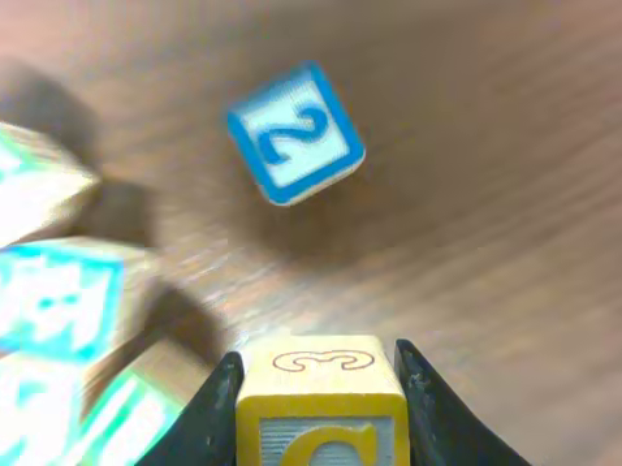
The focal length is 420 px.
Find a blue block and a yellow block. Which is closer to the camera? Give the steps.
Blue block: at (294, 133), depth ≈ 11.6 cm
Yellow block: at (318, 417), depth ≈ 7.3 cm
Comparison: 7.3 < 11.6
Closer: yellow block
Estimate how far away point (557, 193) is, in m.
0.145
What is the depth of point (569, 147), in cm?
14.4
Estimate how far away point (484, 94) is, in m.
0.145
